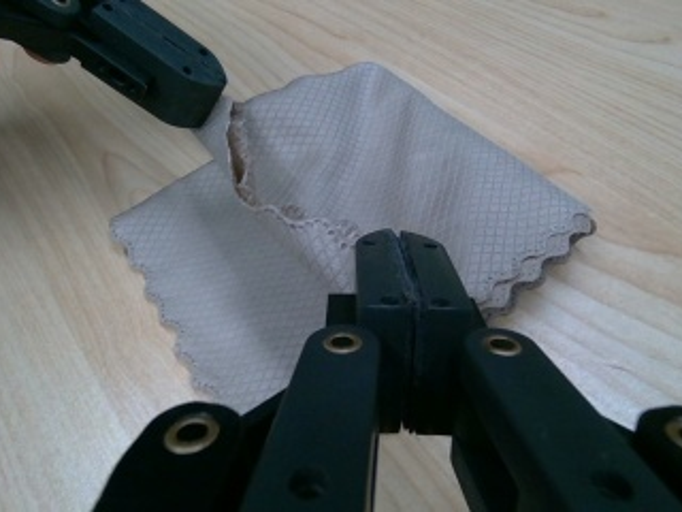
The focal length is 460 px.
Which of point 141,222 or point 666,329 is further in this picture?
point 141,222

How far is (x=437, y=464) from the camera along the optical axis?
12.5cm

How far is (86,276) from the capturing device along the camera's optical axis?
0.178 meters

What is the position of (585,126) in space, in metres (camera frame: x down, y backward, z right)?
(-0.052, -0.184, 0.099)

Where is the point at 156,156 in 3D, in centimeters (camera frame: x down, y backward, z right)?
(-4.4, -20.9, -8.2)

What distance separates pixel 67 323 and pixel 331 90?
0.434 feet

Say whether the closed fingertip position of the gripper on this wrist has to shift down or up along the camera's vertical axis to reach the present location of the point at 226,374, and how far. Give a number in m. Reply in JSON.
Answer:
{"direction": "down", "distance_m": 0.029}

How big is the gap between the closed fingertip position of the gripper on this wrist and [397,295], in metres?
0.032

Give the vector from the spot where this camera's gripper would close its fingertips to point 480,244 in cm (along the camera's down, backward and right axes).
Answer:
(-1.0, -3.1, 3.1)

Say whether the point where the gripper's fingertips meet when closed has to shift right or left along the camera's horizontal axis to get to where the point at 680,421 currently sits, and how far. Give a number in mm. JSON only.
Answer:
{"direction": "right", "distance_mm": 30}

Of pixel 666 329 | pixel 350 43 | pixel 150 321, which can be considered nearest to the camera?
pixel 666 329

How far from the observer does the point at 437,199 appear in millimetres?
162

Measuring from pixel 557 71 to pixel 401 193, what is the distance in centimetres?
10.3

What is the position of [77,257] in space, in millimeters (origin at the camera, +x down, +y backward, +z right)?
(0, -183, -102)

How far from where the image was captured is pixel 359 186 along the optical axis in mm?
172

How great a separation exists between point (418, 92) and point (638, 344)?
0.124 m

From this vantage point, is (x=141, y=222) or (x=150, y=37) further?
(x=141, y=222)

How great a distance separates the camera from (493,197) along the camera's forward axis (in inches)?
6.08

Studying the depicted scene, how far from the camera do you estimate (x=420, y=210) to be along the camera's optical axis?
162mm

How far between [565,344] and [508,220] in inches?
1.64

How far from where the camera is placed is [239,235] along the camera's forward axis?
0.177m

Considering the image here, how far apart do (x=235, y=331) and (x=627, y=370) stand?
12.1 centimetres

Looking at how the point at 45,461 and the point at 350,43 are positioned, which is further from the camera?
the point at 350,43

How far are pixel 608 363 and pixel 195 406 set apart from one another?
0.121 metres

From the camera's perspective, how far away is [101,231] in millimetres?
189

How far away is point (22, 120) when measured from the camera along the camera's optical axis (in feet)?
0.776

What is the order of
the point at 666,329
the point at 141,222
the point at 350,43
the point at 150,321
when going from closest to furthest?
the point at 666,329 < the point at 150,321 < the point at 141,222 < the point at 350,43
